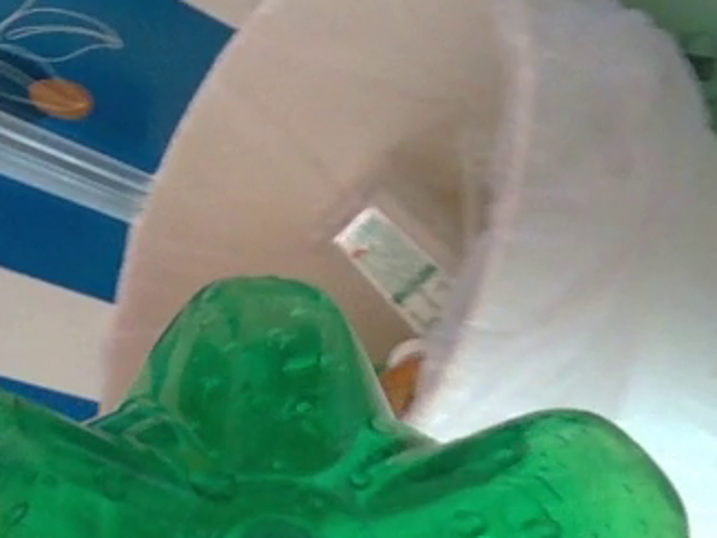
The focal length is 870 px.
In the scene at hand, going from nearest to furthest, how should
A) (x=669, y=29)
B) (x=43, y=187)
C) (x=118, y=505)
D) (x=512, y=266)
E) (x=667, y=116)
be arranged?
1. (x=118, y=505)
2. (x=512, y=266)
3. (x=667, y=116)
4. (x=669, y=29)
5. (x=43, y=187)

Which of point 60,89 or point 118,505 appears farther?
point 60,89

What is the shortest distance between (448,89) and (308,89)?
0.067m

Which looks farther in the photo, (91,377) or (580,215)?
(91,377)

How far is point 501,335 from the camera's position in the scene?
233mm

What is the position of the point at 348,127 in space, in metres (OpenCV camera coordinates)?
(-0.006, -0.072, 0.458)

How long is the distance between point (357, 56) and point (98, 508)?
374 mm

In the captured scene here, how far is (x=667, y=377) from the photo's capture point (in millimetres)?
279

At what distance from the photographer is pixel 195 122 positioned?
43.6 cm

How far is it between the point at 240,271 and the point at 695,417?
0.243 metres

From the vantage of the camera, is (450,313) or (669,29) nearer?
(450,313)

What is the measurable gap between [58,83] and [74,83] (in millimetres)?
15

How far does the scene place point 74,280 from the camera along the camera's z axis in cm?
87.2

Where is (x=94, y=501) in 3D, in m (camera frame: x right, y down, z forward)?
(-0.023, 0.020, 0.071)

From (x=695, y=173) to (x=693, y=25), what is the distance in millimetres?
132

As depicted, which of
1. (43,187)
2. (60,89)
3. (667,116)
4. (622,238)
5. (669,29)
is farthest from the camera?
(43,187)

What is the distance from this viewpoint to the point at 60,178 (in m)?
0.883

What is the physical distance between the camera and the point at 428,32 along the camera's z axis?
1.326ft

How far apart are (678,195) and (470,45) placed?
0.502 ft

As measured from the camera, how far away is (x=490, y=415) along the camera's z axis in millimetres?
236

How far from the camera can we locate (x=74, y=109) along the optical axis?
0.832m

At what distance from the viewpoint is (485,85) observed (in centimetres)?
43.2

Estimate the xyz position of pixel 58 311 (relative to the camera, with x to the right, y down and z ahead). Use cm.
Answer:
(-30.3, 4.2, 85.0)
